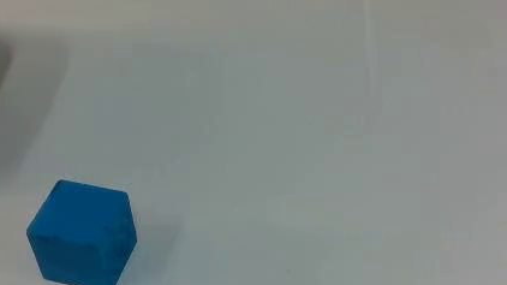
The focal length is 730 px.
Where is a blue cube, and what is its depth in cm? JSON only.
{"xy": [82, 235], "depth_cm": 45.0}
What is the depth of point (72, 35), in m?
0.674
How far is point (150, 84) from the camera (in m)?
0.622
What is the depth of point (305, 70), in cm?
62.7
